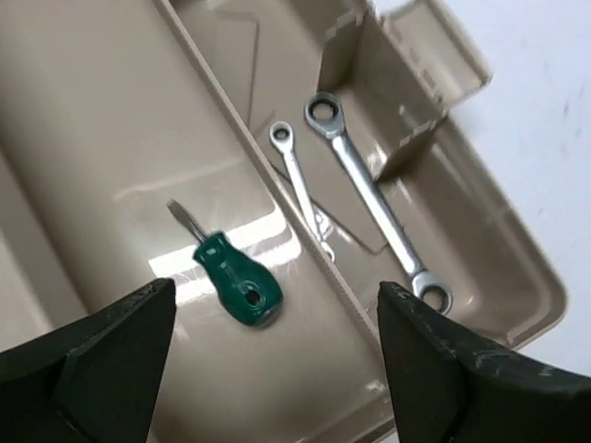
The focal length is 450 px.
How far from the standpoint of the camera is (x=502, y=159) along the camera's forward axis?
434mm

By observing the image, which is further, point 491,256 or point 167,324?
point 491,256

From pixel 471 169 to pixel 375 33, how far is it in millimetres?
125

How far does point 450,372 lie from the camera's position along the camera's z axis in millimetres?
79

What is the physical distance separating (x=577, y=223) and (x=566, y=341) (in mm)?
111

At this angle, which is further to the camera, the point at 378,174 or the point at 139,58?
the point at 378,174

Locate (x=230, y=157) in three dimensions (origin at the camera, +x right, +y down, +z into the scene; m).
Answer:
(-0.042, -0.041, 0.293)

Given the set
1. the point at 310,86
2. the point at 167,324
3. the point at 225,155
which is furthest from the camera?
the point at 310,86

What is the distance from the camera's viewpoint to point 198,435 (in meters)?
0.26

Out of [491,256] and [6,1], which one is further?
[491,256]

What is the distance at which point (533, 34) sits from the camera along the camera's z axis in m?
0.46

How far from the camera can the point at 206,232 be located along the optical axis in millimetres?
282

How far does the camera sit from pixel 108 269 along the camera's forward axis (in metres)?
0.28

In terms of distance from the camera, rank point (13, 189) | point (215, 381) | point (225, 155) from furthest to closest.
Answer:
point (225, 155) → point (215, 381) → point (13, 189)

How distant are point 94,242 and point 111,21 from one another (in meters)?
0.15

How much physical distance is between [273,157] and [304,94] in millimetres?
70

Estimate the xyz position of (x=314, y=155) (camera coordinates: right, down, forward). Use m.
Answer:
(0.018, -0.062, 0.424)

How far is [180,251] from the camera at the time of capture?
0.921 feet

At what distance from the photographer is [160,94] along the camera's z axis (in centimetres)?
29.9

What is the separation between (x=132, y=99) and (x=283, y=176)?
0.526 feet

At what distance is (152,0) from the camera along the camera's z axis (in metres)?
0.31

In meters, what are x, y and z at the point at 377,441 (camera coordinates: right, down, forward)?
(0.044, 0.118, 0.237)

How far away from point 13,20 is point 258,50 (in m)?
0.21
